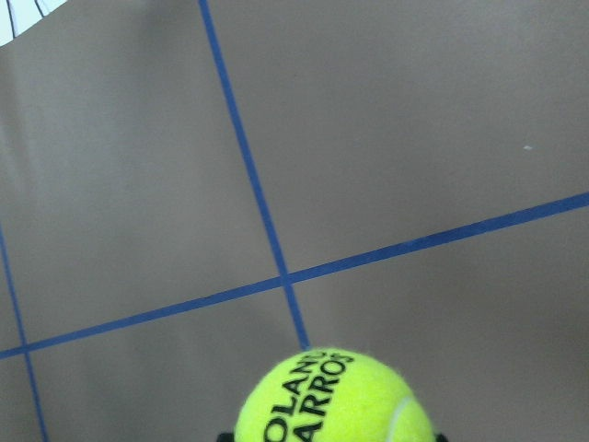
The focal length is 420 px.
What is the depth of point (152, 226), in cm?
52.9
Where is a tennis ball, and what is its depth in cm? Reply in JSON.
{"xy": [324, 395], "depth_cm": 12.4}
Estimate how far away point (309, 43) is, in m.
0.429
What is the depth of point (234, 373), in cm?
48.3
